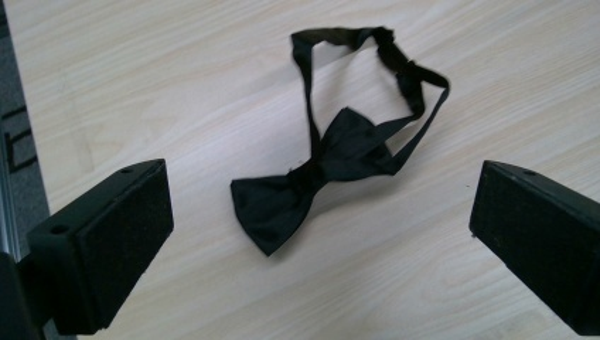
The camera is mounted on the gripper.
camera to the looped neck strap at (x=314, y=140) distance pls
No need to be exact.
197 millimeters
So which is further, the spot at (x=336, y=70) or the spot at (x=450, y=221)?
the spot at (x=336, y=70)
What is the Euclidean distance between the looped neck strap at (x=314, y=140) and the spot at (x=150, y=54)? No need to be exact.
142 millimeters
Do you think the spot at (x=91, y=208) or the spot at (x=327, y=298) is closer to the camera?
the spot at (x=91, y=208)
